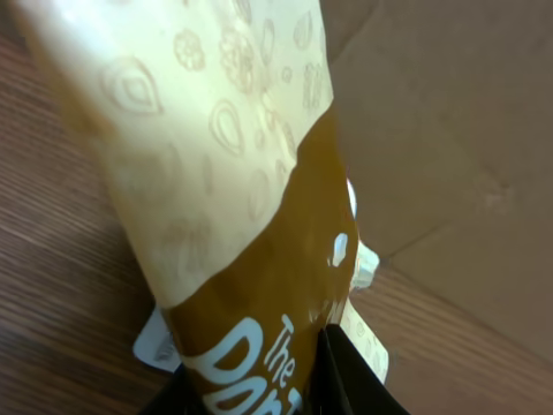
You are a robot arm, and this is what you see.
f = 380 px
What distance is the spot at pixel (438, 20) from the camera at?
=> 19.0 cm, roughly.
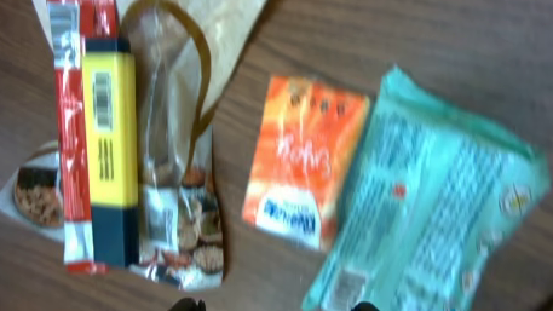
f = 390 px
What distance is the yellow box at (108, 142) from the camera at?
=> 19.5 cm, roughly.
